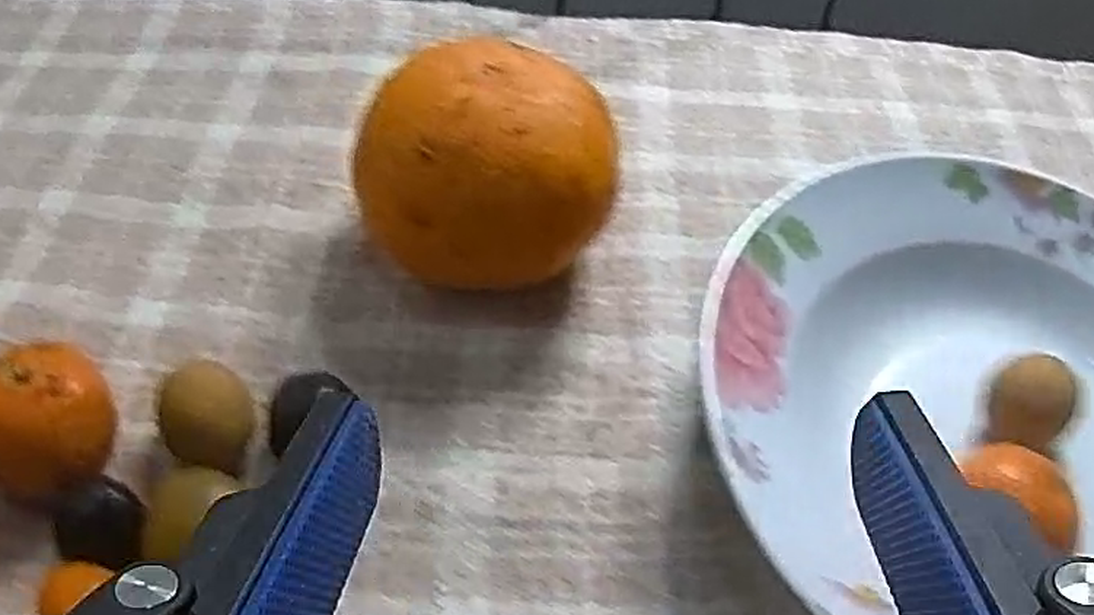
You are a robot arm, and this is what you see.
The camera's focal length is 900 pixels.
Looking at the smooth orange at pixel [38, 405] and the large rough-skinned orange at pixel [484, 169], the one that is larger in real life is the large rough-skinned orange.
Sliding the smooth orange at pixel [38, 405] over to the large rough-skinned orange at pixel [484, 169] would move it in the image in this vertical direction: up.
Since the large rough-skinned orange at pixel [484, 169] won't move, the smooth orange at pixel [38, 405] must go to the right in the image to meet it.
